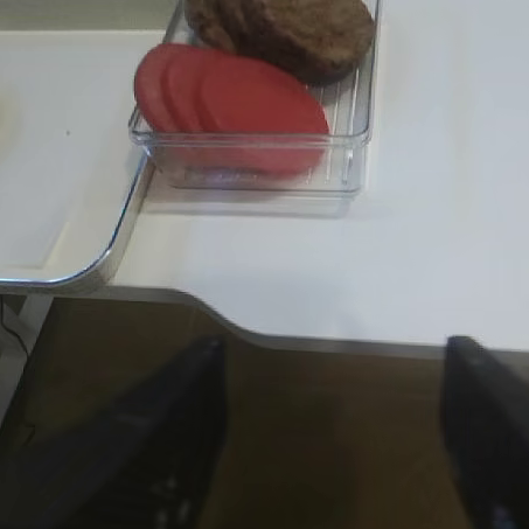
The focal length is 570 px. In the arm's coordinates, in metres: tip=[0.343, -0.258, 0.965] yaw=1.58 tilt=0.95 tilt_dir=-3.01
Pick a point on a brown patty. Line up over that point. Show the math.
Brown patty: at (317, 39)
Going straight down, the gripper lands at: (388, 501)
Offset right in the picture ≈ -0.032 m
Offset up in the picture ≈ 0.270 m
Picture right, in the arm's axes = (cos(yaw), sin(yaw)) = (cos(1.58), sin(1.58)) = (-0.009, 1.000)
Picture up, in the arm's axes = (-sin(yaw), cos(yaw)) = (-1.000, -0.009)
Move = offset right × picture right + offset up × picture up = -0.032 × (-0.009, 1.000) + 0.270 × (-1.000, -0.009) = (-0.270, -0.034) m
Target = tip + move = (0.343, -0.258) + (-0.270, -0.034) = (0.073, -0.292) m
Length of the move = √((-0.270)² + (-0.034)²) = 0.272 m
Lined up before moving (within 0.02 m)? 0.272 ≥ 0.02, so no
